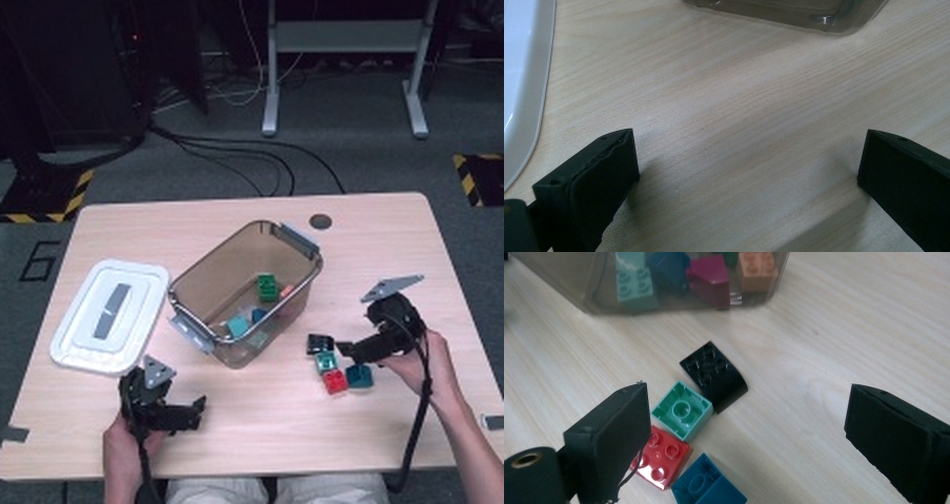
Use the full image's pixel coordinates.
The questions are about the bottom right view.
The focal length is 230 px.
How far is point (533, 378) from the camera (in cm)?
20.2
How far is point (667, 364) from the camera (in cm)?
20.1
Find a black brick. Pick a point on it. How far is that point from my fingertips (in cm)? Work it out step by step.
Where the fingertips would meet: pixel (744, 391), depth ≈ 11.2 cm
Black brick: pixel (715, 375), depth ≈ 17.3 cm
Forward = object depth - fingertip depth = 17.3 - 11.2 = 6.1 cm
Right of the fingertips ≈ -1.8 cm
Down from the fingertips ≈ -0.8 cm
Straight-line distance = √(forward² + right² + down²) = √(6.1² + (-1.8)² + (-0.8)²) = 6.4 cm
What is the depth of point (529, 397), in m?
0.20
